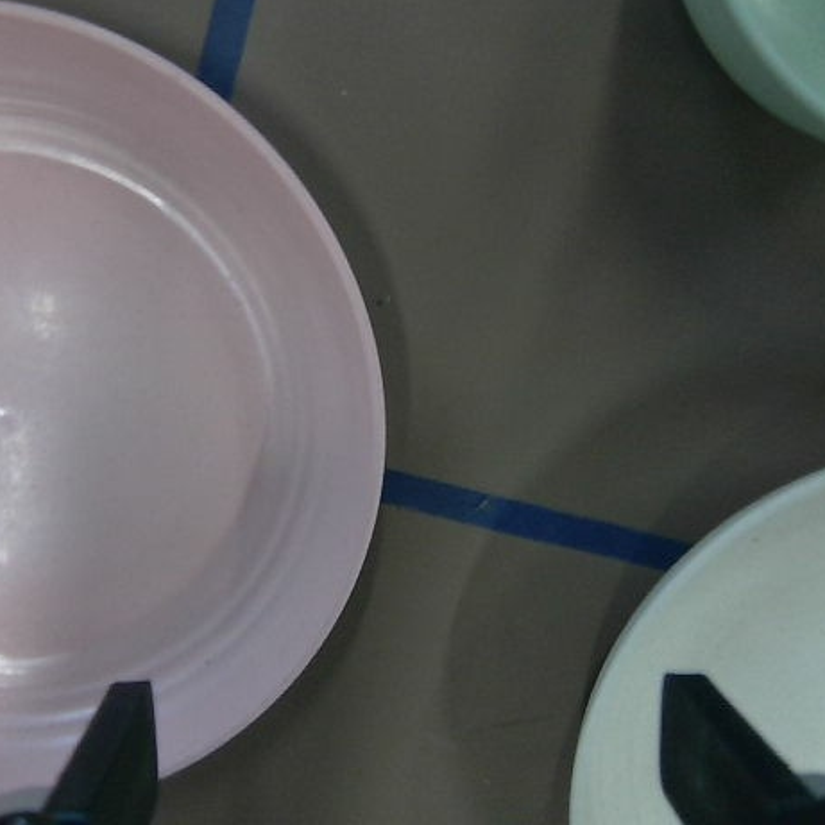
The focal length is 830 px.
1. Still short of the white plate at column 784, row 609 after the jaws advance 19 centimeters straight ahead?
No
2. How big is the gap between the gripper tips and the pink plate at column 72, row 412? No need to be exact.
12 centimeters
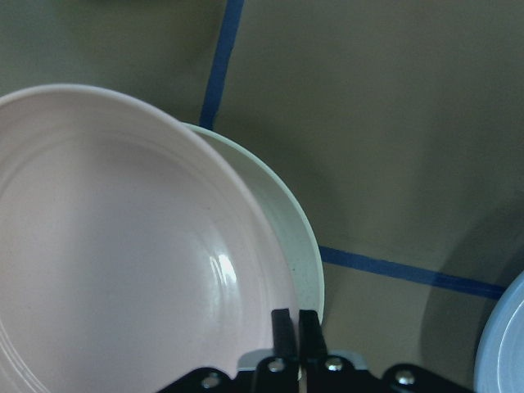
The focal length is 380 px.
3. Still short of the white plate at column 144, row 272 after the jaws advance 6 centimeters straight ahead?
No
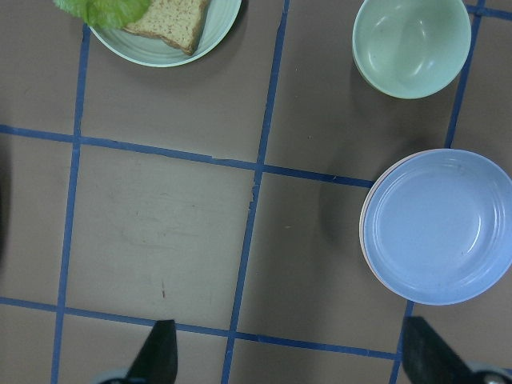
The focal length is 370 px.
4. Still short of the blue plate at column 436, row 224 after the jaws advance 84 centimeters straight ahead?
No
